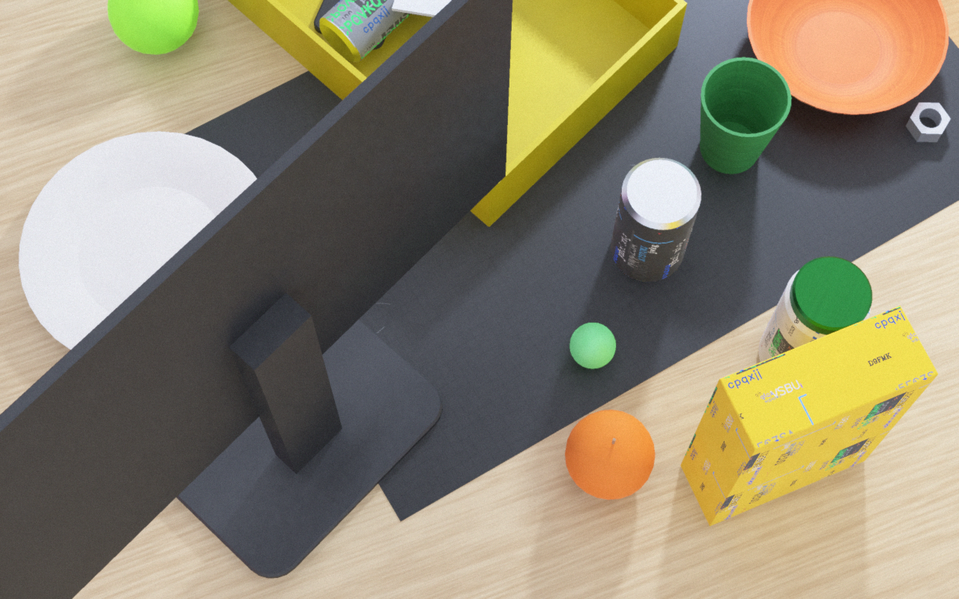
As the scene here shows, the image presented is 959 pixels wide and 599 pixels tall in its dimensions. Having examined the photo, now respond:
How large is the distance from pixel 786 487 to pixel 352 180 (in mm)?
479

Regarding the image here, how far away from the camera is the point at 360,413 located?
1.346 m

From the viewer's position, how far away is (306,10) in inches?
59.09

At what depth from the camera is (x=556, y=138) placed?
1.396 meters

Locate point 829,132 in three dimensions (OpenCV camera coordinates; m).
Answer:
(0.325, -0.155, 1.457)

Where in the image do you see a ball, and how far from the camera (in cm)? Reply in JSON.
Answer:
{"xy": [593, 345], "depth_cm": 133.9}

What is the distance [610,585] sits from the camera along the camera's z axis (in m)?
1.303

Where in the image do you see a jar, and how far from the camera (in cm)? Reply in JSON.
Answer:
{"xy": [817, 305], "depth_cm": 123.4}

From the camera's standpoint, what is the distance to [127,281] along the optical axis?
1.397 meters

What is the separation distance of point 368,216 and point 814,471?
17.19 inches

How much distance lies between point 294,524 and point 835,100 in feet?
2.062

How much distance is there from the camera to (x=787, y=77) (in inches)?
57.58

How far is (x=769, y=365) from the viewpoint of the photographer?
1.129 meters

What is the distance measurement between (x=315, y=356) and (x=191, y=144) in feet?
1.185

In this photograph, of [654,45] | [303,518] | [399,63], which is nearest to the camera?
[399,63]

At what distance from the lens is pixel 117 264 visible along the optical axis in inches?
55.23

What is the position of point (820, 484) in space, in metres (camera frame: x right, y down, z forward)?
(0.290, 0.157, 1.335)

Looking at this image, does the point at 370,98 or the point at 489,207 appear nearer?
the point at 370,98

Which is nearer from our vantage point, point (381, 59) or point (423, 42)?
point (423, 42)
